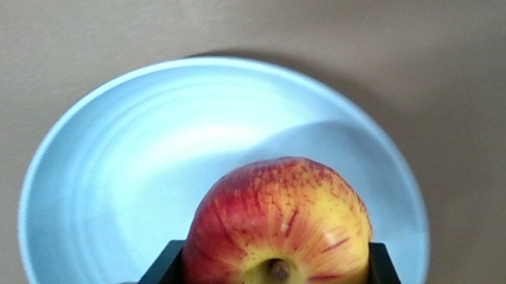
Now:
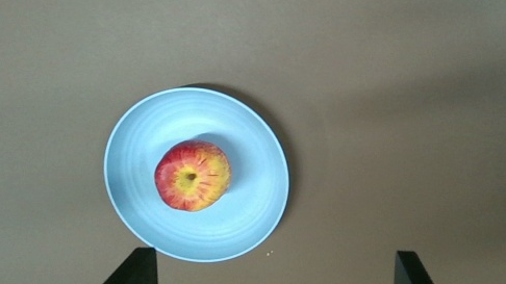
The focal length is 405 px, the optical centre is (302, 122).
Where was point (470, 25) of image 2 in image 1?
out of view
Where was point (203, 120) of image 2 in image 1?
[229, 129]
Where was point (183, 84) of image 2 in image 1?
[181, 55]
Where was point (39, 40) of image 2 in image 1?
out of view
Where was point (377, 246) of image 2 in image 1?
out of view
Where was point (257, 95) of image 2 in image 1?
[345, 67]
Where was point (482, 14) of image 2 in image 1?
out of view
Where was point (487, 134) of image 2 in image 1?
out of view
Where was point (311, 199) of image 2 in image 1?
[453, 270]
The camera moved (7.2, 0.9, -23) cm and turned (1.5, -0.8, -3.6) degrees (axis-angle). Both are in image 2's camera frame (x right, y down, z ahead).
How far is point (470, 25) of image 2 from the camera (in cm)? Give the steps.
Same point in image 1: out of view, so can't triangulate
Estimated depth ≈ 39.6 cm
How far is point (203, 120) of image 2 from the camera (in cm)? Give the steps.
Same point in image 1: (229, 129)
Lens distortion: small
Corrected for the turn = (229, 129) rotated by (-1.5, 0.8, 3.6) degrees = (234, 135)
Shift in x = 234 - 203 = 31 px
Pixels from centre = 234 - 302 = -68 px
Depth = (focal length * move right - pixels from centre * move ahead) / shift = (405 * 7.2 - (-68) * (-23)) / 31 = (2916 - 1564) / 31 = 1352 / 31 = 43.6 cm
